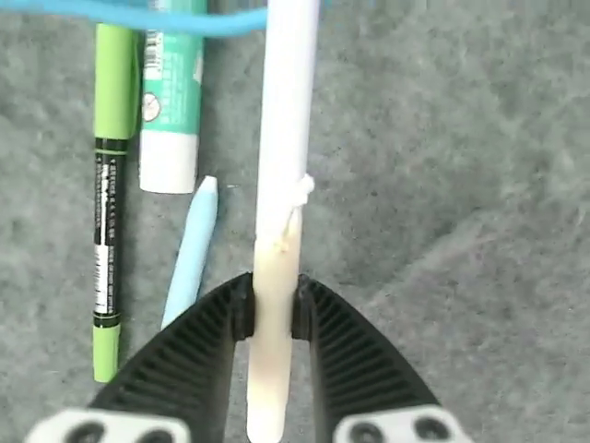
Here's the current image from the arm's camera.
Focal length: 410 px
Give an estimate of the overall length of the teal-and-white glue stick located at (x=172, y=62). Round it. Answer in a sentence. The real-world length of the teal-and-white glue stick located at (x=172, y=62) comes to approximately 6 centimetres.
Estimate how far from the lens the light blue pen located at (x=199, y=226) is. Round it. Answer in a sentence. The range from the camera to the light blue pen located at (x=199, y=226) is 17 centimetres.
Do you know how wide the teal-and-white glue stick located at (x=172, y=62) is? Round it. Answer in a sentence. A gripper closing on the teal-and-white glue stick located at (x=172, y=62) needs an opening of about 2 centimetres.
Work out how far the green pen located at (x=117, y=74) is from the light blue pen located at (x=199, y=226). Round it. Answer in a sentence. The straight-line distance between the green pen located at (x=117, y=74) and the light blue pen located at (x=199, y=226) is 6 centimetres.
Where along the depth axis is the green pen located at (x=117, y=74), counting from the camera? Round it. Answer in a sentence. The z-distance from the camera to the green pen located at (x=117, y=74) is 16 centimetres.
